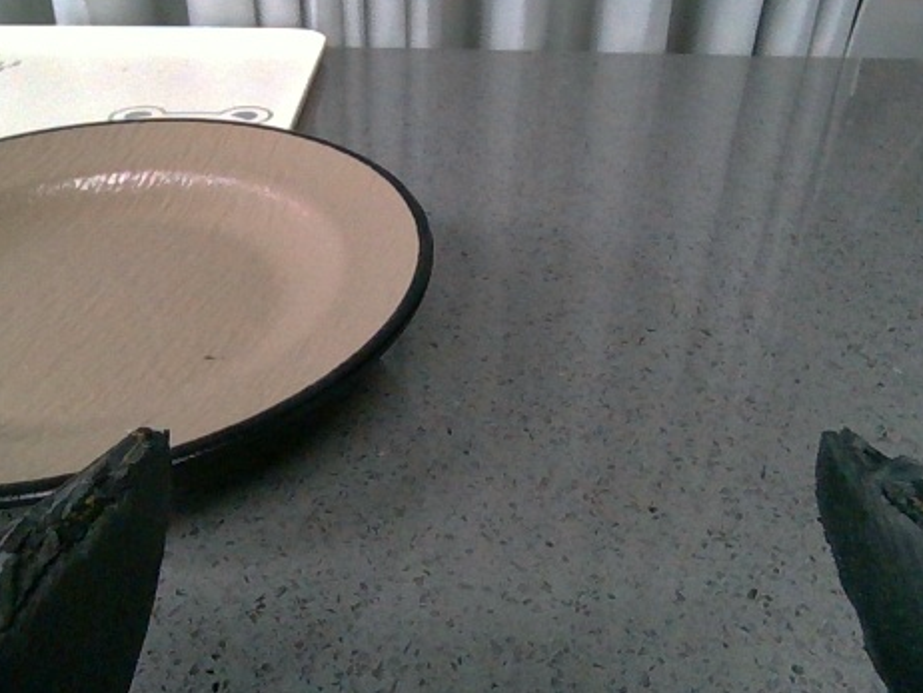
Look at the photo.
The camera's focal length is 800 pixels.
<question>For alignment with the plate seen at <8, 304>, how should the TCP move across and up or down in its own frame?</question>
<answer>left by 6.1 in; down by 3.3 in</answer>
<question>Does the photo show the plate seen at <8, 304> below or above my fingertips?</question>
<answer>above</answer>
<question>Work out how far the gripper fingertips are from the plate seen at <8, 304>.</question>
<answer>9.6 in</answer>
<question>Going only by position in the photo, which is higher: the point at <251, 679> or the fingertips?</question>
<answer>the fingertips</answer>
